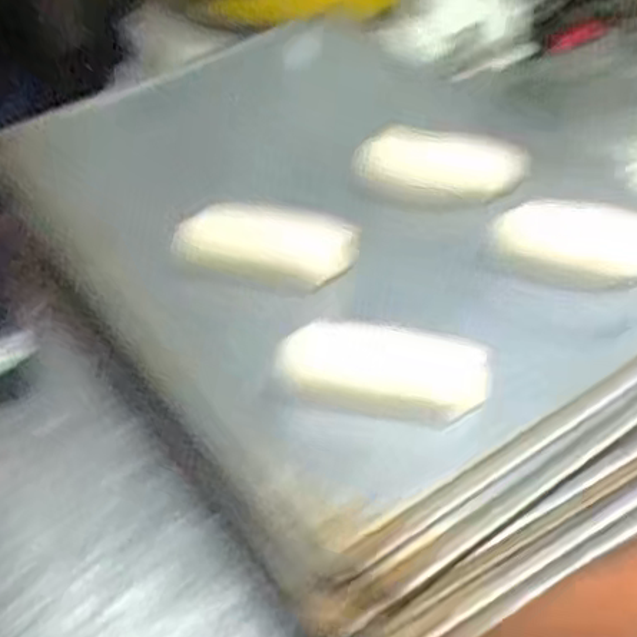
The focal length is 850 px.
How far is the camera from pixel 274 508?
15.67 inches

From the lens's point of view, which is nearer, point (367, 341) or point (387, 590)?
point (387, 590)

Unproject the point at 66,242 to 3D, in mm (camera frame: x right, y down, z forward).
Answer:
(-171, -51, 577)

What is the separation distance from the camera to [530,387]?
0.45 metres

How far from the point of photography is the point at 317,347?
1.463ft

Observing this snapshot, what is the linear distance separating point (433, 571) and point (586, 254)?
0.22 metres

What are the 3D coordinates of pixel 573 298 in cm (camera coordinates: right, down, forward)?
(14.9, -1.2, 49.5)

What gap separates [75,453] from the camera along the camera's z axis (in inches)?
20.07

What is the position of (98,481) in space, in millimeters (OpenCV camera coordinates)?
(-130, 96, 498)

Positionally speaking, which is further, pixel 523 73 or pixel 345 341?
pixel 523 73

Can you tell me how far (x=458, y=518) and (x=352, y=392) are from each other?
0.278 feet

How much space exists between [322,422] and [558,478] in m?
0.12

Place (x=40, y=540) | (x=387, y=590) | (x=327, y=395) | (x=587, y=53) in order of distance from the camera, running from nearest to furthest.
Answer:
(x=387, y=590), (x=327, y=395), (x=40, y=540), (x=587, y=53)

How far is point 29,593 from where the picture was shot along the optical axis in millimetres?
475

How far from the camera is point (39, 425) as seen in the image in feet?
1.72

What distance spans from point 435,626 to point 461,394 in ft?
0.38

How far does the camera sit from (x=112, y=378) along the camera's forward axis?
0.53 metres

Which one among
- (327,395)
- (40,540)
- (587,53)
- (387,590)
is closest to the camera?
(387,590)

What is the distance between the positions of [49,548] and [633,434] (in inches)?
13.07

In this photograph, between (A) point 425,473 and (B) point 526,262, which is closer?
(A) point 425,473

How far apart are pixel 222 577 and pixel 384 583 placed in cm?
11.0

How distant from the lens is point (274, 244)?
0.51 meters

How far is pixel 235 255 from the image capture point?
51.3 centimetres
